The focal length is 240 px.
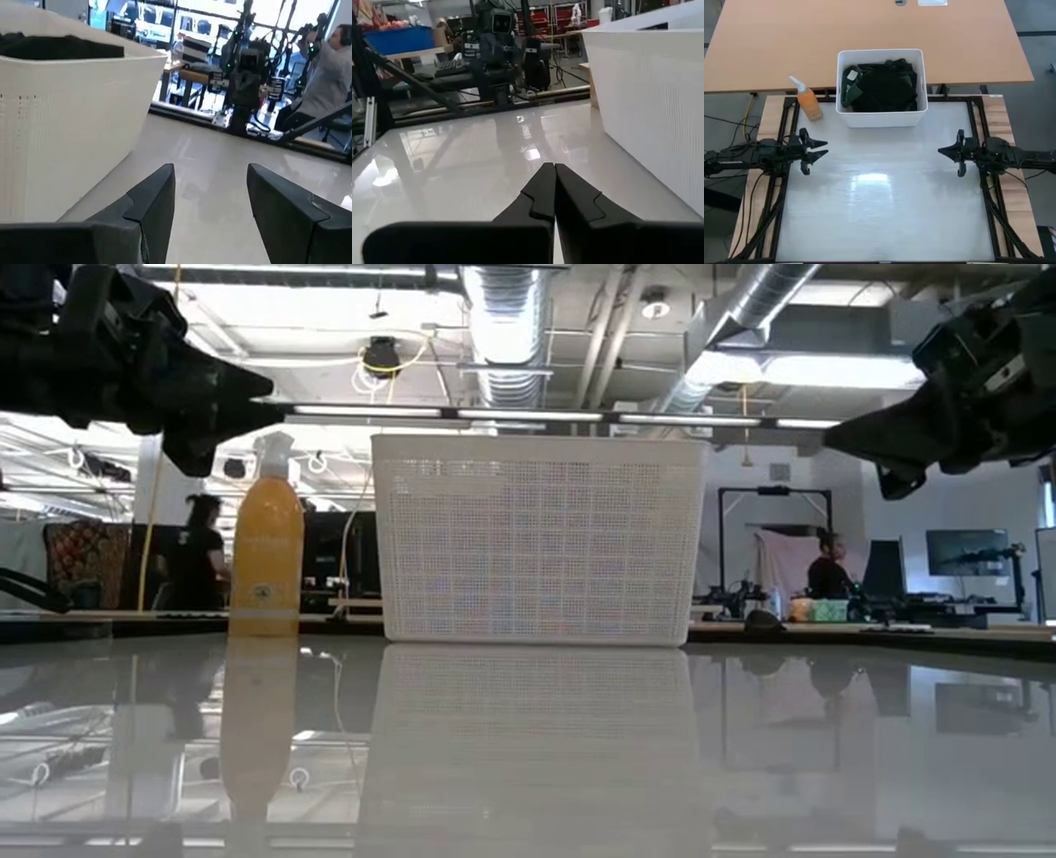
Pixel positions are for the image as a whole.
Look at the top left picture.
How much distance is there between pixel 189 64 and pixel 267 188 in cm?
234.9

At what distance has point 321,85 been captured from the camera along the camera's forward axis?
6.635 ft

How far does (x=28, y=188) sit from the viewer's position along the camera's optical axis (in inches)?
8.92

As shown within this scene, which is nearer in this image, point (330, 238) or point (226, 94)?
point (330, 238)

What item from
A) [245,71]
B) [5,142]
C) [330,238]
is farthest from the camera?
[245,71]

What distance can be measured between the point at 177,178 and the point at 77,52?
29.1 cm

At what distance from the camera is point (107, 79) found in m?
0.272

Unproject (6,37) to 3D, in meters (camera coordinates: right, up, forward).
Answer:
(-0.276, 0.154, 0.401)

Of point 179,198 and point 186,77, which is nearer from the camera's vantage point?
point 179,198

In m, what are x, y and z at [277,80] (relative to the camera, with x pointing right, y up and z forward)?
(0.248, 0.127, 0.570)

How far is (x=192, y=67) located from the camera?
2277 millimetres

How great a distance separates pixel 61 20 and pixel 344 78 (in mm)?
2220

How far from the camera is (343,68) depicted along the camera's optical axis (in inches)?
75.04

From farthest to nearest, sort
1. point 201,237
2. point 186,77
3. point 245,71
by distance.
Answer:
1. point 186,77
2. point 245,71
3. point 201,237

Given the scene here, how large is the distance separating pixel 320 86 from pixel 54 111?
7.601 feet

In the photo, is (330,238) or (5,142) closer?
(330,238)

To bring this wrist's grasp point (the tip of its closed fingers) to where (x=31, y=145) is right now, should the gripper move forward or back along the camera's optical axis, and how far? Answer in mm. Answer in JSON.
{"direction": "forward", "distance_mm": 99}

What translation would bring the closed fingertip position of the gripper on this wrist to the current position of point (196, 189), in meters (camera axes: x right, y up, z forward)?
(0.024, -0.088, 0.336)

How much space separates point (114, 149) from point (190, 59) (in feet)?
7.465

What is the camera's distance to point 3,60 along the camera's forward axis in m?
0.168

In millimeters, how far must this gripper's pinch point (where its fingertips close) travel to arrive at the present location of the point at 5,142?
172

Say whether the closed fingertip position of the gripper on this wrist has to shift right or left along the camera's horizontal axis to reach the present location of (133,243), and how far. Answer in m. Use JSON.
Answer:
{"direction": "left", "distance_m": 0.026}

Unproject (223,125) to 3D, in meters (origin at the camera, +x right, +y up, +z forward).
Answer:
(0.156, 0.023, 0.772)

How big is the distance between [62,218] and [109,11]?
14.017 ft

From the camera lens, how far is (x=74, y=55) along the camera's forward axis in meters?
0.417

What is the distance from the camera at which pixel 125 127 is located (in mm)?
400

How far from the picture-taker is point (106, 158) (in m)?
0.383
